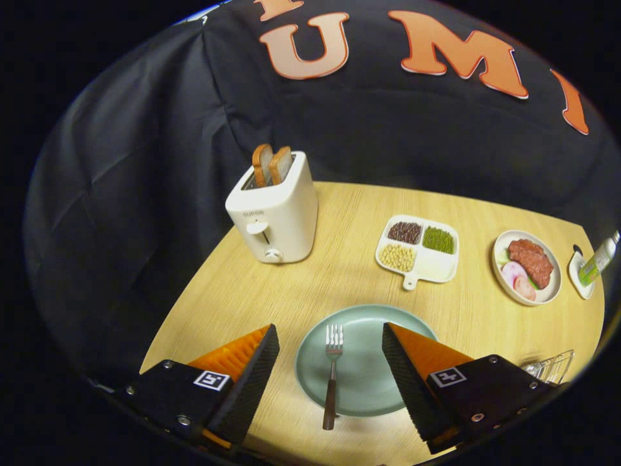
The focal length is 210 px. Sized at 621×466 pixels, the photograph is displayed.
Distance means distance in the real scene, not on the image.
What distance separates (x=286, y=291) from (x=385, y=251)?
8.27 inches

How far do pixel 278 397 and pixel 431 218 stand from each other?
1.746 feet

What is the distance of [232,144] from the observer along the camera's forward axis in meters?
0.75

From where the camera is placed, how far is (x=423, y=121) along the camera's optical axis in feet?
1.44

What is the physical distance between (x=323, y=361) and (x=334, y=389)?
54mm

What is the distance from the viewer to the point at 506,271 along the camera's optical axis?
266mm

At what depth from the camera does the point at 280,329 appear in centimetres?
31.7

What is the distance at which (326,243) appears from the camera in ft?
1.51

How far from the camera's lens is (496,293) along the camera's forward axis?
259 millimetres

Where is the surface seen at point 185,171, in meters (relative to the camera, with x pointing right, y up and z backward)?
(-0.489, 0.275, -0.693)

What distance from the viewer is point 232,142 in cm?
74.0

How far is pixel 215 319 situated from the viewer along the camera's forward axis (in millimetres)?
348

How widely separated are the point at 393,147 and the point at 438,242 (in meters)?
0.36

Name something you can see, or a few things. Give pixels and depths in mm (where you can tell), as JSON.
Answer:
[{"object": "white plate", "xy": [526, 266]}, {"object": "round green plate", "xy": [360, 323], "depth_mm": 291}, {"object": "fork", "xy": [332, 375], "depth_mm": 231}, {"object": "wire cutlery holder", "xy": [551, 366]}, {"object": "white toaster", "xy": [273, 217], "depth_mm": 331}, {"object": "tilted bottle", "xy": [600, 257]}]

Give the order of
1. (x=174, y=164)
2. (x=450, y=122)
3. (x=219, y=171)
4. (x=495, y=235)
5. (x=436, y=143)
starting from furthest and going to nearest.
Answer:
(x=219, y=171)
(x=174, y=164)
(x=436, y=143)
(x=450, y=122)
(x=495, y=235)

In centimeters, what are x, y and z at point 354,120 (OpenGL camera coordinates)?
(12.1, 38.7, -54.2)

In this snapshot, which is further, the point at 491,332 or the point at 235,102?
the point at 235,102

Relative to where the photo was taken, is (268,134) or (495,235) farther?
(268,134)
